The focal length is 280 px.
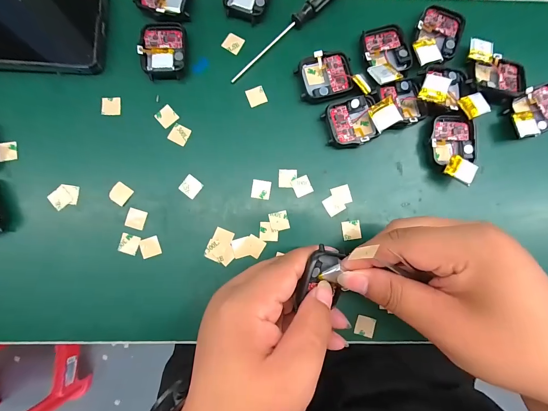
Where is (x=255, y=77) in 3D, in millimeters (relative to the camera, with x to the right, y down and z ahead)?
(-16, -110, 238)

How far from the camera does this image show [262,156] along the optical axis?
0.771 feet

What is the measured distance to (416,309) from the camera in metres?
0.161

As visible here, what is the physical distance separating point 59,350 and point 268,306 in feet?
2.822

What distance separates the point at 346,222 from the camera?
23.1cm

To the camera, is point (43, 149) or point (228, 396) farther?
point (43, 149)

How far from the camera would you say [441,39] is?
240 millimetres

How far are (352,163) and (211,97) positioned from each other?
0.132 metres

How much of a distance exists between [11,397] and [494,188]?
1357 mm

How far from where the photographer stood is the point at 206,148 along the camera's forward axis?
0.235 metres

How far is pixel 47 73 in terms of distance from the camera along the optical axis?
0.778ft

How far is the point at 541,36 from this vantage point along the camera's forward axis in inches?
10.03

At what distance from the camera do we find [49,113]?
234mm

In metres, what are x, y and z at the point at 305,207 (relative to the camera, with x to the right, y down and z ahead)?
(0.026, 0.001, 0.231)

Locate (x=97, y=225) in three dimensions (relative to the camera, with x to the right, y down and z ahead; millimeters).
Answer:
(-144, 17, 227)

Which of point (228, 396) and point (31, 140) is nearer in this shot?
point (228, 396)

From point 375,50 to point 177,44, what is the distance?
166mm

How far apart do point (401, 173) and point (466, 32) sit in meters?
0.135

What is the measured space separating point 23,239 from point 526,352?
13.52 inches

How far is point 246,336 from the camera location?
5.91 inches

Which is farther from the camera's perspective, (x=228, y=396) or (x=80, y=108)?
(x=80, y=108)
